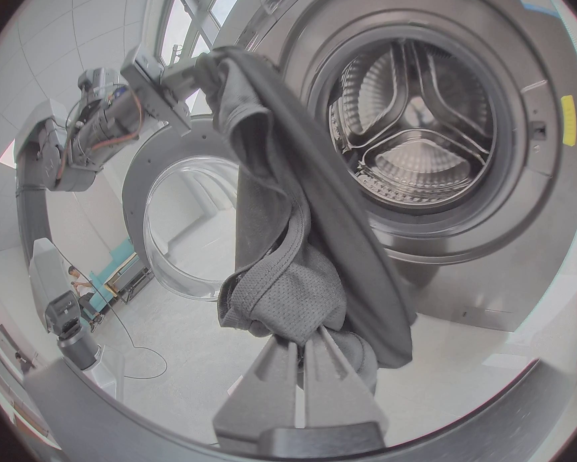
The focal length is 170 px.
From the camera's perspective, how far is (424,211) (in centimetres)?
27.3

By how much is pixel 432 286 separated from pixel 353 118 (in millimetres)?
524

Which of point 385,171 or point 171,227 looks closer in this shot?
point 171,227

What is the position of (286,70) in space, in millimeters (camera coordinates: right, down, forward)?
(-6, -267, 222)

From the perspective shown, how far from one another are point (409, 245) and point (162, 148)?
519 mm

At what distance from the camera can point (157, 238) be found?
350 millimetres

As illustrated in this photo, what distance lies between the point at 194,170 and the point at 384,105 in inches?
20.02

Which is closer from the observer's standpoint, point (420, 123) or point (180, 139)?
point (180, 139)

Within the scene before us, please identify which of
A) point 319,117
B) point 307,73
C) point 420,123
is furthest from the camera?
point 420,123

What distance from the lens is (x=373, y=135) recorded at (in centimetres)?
45.6

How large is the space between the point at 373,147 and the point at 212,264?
1.926 ft

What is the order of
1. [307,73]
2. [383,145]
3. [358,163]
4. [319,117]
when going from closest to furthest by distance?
[307,73]
[319,117]
[383,145]
[358,163]

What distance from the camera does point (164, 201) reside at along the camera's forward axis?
0.319m

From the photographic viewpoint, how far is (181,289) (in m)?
0.346

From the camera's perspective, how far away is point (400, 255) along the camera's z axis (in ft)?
1.052

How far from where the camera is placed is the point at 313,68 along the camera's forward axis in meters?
0.197

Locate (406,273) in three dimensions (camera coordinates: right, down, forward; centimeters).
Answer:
(26.5, 9.8, 33.7)

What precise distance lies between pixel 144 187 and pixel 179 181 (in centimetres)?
8.8

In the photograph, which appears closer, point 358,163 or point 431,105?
point 431,105

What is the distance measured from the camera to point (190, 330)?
81.8 centimetres

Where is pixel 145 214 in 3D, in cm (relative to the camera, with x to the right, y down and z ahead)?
(-32.1, -3.4, 32.4)

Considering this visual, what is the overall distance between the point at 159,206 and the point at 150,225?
0.056m

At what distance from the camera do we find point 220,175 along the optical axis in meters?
0.314
